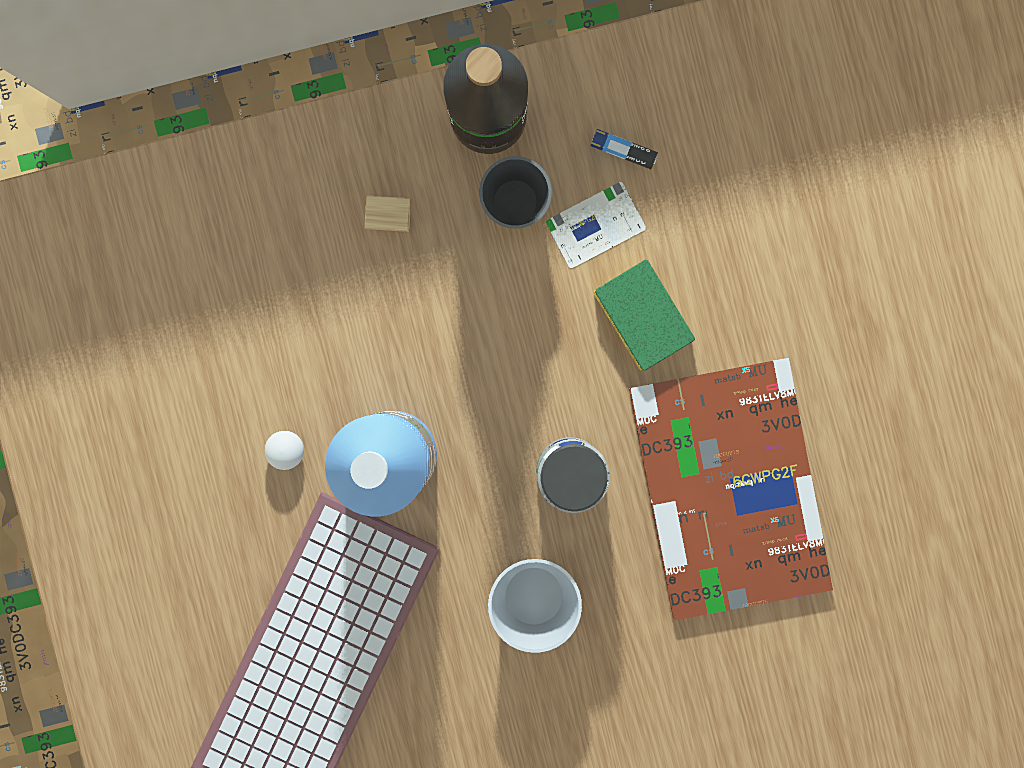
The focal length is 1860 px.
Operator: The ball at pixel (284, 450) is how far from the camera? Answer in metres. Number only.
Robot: 1.81
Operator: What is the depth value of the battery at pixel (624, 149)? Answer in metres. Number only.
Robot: 1.83
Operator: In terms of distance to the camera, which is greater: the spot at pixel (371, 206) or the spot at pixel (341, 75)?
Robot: spot at pixel (341, 75)
